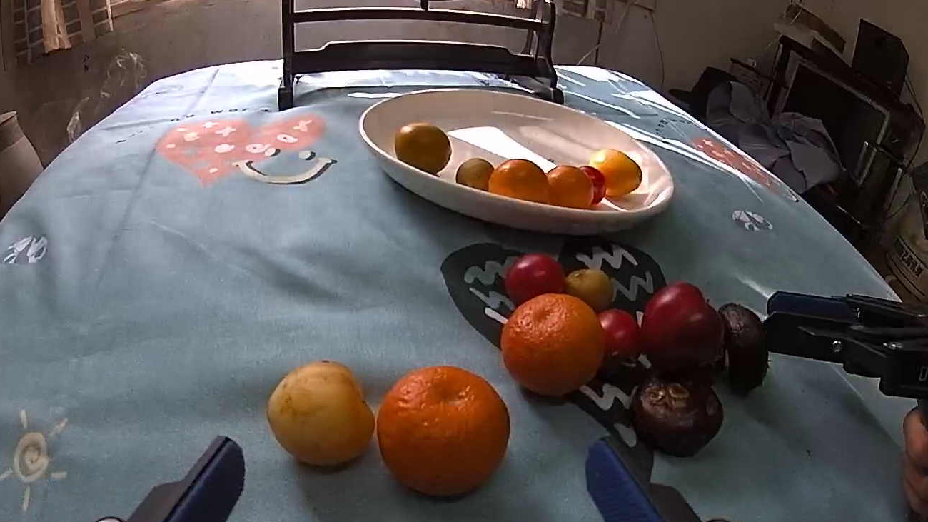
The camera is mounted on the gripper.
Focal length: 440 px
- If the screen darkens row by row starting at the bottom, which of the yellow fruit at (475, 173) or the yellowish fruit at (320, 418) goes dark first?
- the yellowish fruit
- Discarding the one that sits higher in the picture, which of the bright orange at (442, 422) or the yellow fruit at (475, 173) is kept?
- the bright orange
